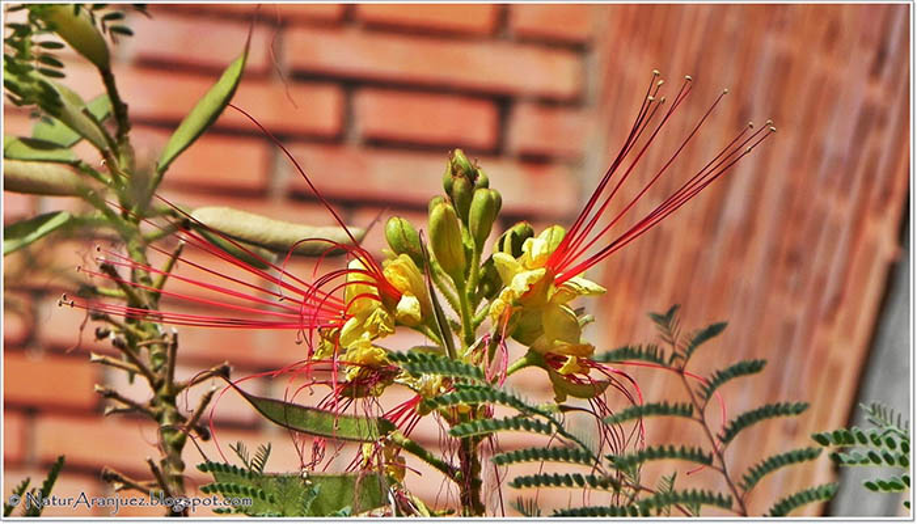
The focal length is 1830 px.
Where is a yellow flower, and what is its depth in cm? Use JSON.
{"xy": [541, 298], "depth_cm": 62.9}
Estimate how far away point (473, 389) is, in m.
0.59
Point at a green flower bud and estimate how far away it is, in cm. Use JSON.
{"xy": [447, 240], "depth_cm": 64.9}
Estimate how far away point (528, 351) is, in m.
0.64
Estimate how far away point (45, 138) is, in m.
0.73
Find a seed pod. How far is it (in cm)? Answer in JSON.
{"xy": [277, 232], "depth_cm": 70.0}
